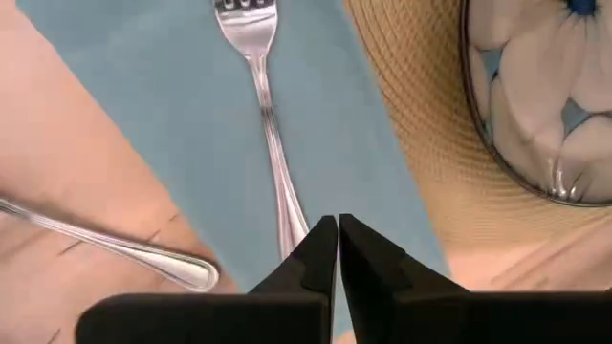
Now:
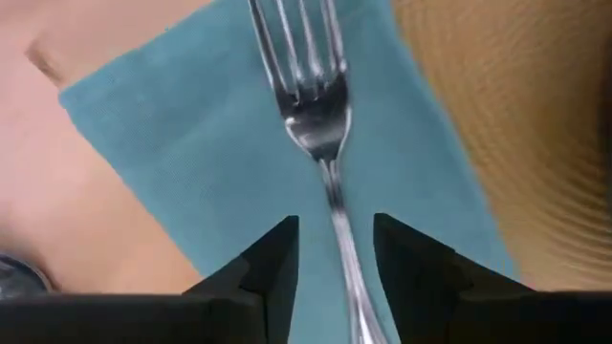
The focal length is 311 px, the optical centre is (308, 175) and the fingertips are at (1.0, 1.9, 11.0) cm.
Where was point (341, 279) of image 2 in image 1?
[270, 175]
